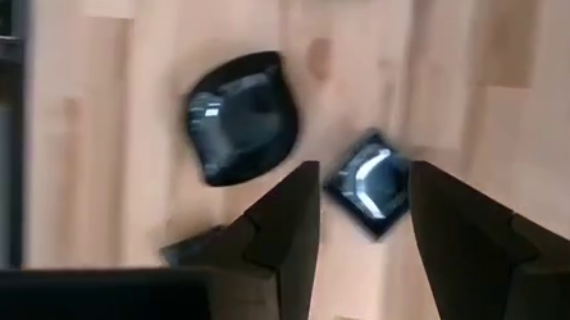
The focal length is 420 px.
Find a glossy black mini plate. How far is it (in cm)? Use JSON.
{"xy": [366, 183], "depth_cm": 31.3}
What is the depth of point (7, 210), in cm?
36.7
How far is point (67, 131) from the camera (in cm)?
35.1
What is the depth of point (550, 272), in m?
0.051
